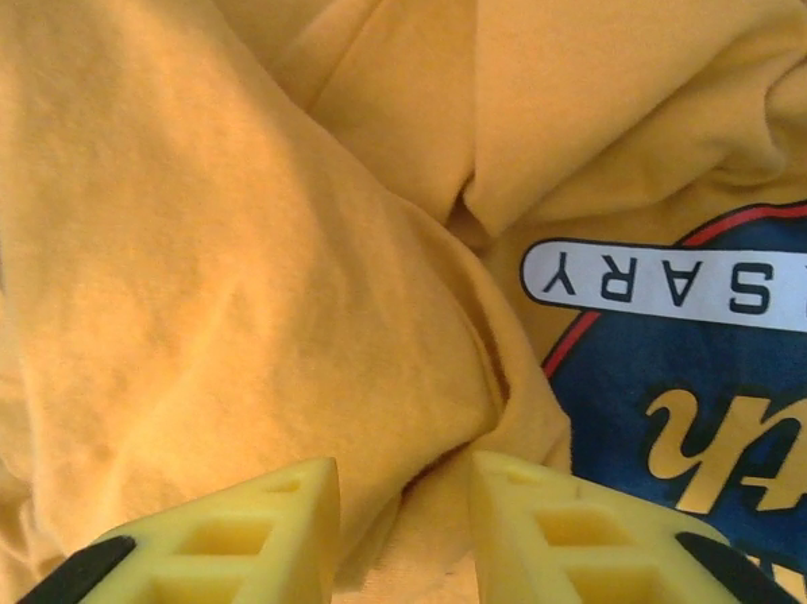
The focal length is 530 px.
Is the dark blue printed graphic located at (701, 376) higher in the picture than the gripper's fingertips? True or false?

true

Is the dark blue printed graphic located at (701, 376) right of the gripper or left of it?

right

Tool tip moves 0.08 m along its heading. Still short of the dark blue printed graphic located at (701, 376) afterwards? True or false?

false

